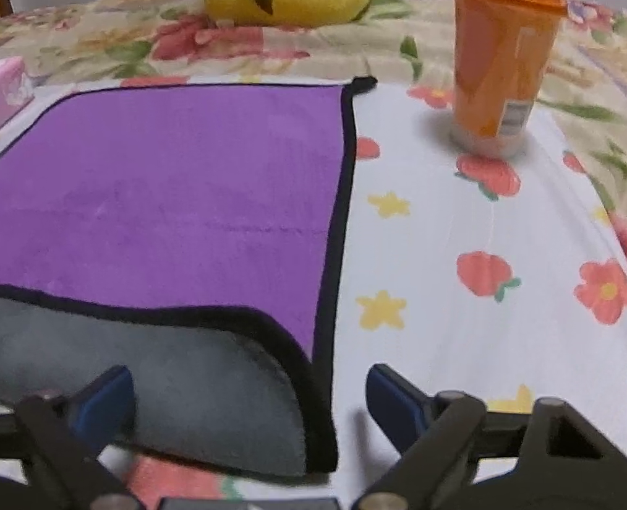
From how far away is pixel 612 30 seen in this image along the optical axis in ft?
2.11

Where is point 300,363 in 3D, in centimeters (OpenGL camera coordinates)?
(-0.4, -3.6, -14.9)

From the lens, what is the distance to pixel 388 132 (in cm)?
33.7

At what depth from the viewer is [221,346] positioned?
0.552ft

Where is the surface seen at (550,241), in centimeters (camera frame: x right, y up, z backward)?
(14.5, 0.9, -25.2)

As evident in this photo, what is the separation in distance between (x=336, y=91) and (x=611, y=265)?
0.843 ft

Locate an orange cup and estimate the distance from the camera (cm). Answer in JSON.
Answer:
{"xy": [503, 57], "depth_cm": 26.0}

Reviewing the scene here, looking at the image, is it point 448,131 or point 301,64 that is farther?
point 301,64

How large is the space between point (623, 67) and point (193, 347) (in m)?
0.74

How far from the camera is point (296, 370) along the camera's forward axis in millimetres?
149

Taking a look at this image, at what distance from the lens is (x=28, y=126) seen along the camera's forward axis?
366 mm

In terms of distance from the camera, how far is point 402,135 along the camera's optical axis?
13.19 inches

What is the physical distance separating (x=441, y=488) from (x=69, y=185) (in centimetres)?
30.2

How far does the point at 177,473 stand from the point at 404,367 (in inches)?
4.09

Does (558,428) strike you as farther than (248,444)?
No

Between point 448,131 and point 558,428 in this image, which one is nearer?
point 558,428

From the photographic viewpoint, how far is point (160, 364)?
168 mm

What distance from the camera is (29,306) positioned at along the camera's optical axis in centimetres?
19.7
